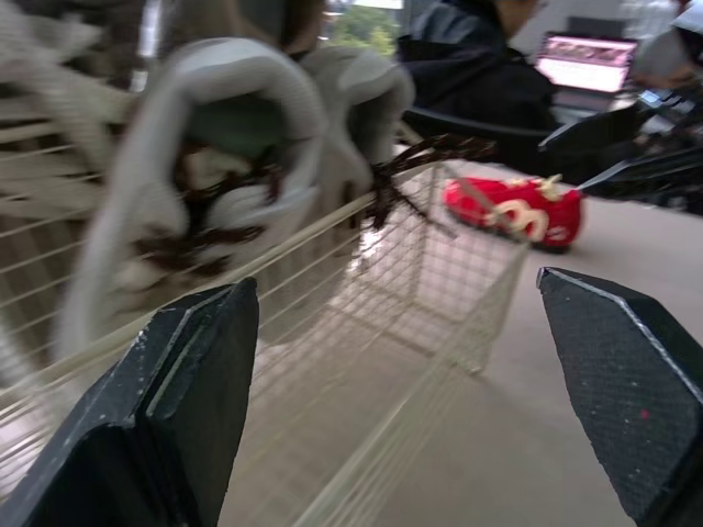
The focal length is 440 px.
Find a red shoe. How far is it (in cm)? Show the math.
Pixel: (545, 213)
Opposite edges: (453, 212), (581, 212)
Size in the image = 581 − 453 = 128 px
Physical size ≈ 13.7 cm
Depth = focal length × physical size / size in the image = 440 × 13.7 / 128 = 47.1 cm
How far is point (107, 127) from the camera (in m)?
0.14
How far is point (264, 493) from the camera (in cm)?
21.0
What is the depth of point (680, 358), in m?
0.06
